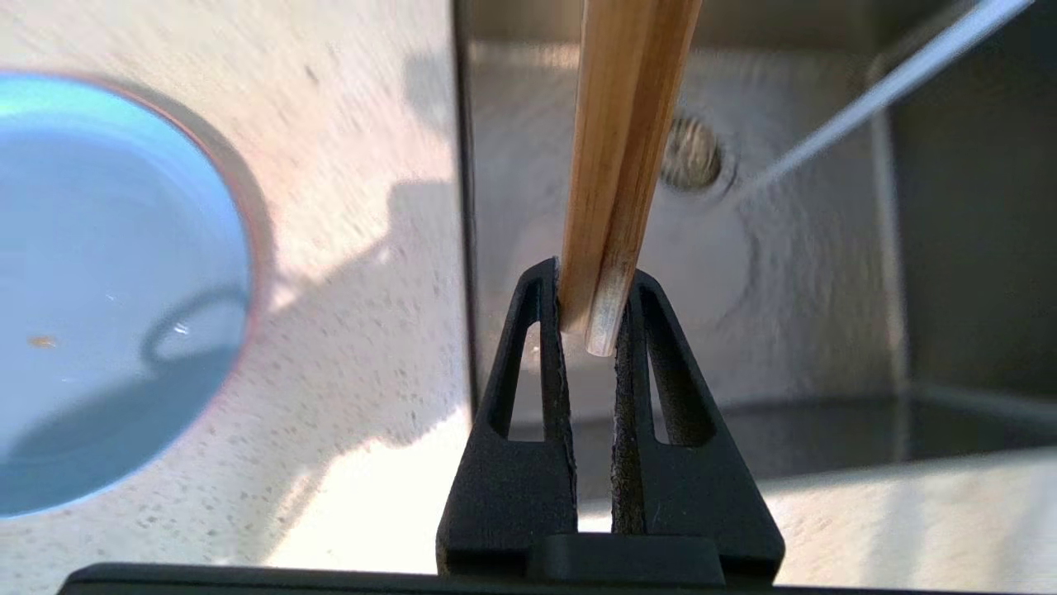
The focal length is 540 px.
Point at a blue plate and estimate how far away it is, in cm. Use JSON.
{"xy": [126, 278], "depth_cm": 25.7}
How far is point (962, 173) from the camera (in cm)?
52.2
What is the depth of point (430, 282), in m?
0.302
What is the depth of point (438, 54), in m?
0.314
